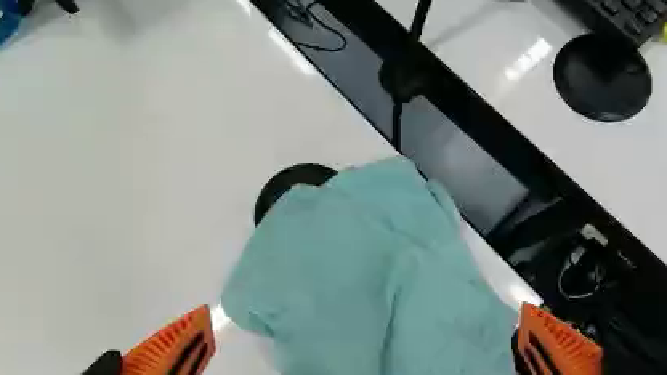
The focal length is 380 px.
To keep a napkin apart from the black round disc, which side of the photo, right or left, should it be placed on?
left
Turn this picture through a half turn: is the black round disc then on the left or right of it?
left
